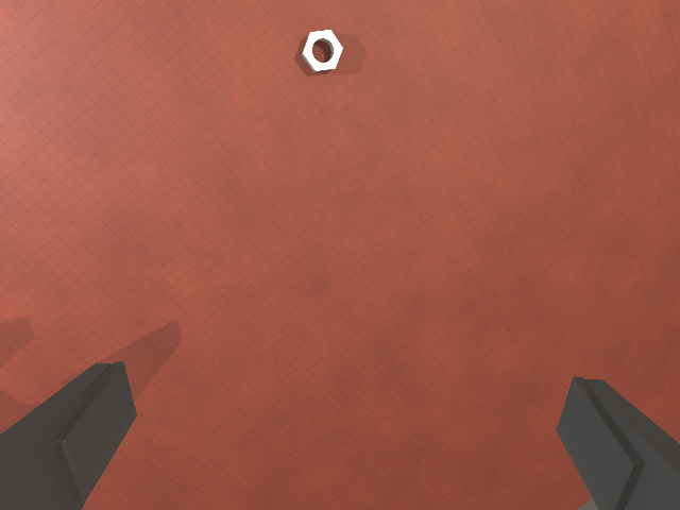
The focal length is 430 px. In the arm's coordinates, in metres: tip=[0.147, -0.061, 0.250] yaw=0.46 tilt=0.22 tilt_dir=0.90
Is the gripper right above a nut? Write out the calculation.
Nut: at (334, 48)
Going straight down, the gripper lands at: (285, 177)
Error right in the picture ≈ 0.038 m
Error up in the picture ≈ 0.096 m
Picture right, in the arm's axes = (cos(yaw), sin(yaw)) = (cos(0.46), sin(0.46)) = (0.896, 0.444)
Picture up, in the arm's axes = (-sin(yaw), cos(yaw)) = (-0.444, 0.896)
Move = error right · picture right + error up · picture up = 0.038 · (0.896, 0.444) + 0.096 · (-0.444, 0.896) = (-0.009, 0.103) m
New position = tip + move = (0.147, -0.061) + (-0.009, 0.103) = (0.138, 0.042) m
Distance to move = √((-0.009)² + 0.103²) = 0.103 m
Lined up (within 0.02 m)? 0.103 ≥ 0.02, so no
